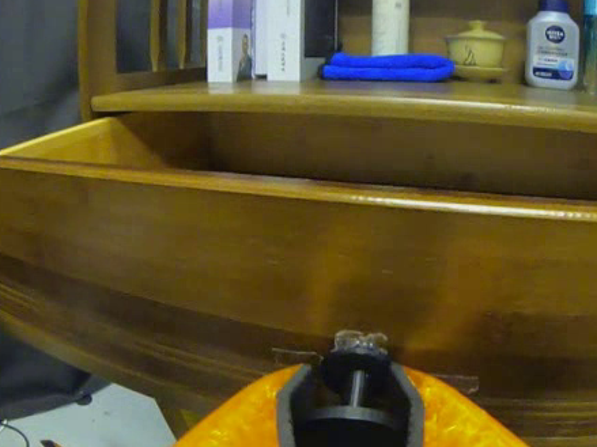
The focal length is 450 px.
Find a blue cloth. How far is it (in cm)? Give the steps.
Pixel: (352, 67)
Edge pixels: (323, 66), (452, 68)
Apparent size = √((452 - 323)² + (68 - 66)²) = 129 px
Actual size ≈ 13.3 cm
Depth = focal length · actual size / apparent size = 450 · 13.3 / 129 = 46.4 cm
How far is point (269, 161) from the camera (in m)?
0.405
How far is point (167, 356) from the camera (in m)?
0.171
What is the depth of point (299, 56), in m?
0.418
